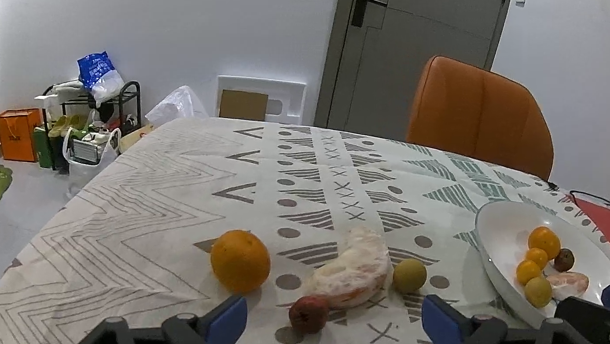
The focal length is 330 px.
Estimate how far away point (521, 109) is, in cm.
76.3
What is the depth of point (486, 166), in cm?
52.8
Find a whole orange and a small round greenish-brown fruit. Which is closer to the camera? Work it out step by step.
Whole orange: at (240, 256), depth ≈ 20.2 cm
Small round greenish-brown fruit: at (410, 272), depth ≈ 24.1 cm
Compare the depths: 20.2 < 24.1
Closer to the camera: whole orange
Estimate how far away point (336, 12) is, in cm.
135.9
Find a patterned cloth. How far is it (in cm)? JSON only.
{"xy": [127, 248], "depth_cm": 21.7}
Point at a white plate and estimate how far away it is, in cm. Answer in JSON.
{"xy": [504, 224], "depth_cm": 31.9}
